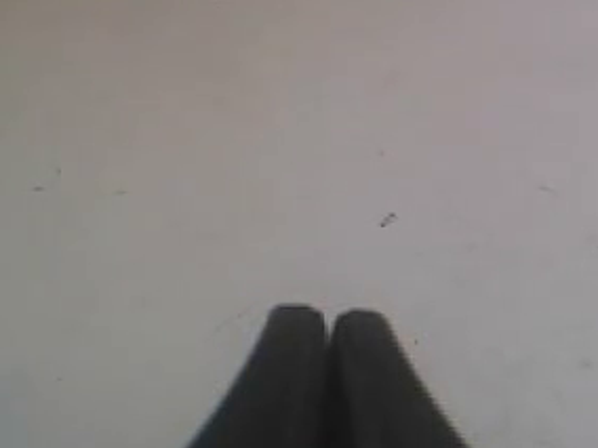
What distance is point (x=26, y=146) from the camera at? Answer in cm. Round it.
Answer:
39cm
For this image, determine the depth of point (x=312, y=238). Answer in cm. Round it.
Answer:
33cm
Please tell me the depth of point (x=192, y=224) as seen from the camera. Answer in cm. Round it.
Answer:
35cm
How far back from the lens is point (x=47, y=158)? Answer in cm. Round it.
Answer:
38cm
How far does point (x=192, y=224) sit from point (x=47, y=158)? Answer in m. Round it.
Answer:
0.07m
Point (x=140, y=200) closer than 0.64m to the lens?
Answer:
yes
